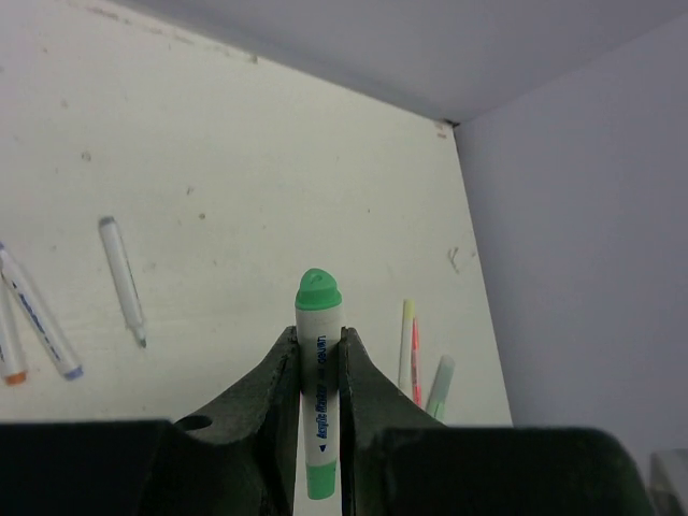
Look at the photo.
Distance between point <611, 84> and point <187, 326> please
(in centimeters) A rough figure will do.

73 centimetres.

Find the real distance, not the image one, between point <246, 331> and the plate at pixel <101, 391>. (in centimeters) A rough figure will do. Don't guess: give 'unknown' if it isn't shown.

unknown

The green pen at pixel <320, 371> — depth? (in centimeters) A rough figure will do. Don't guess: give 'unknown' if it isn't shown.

13 centimetres.

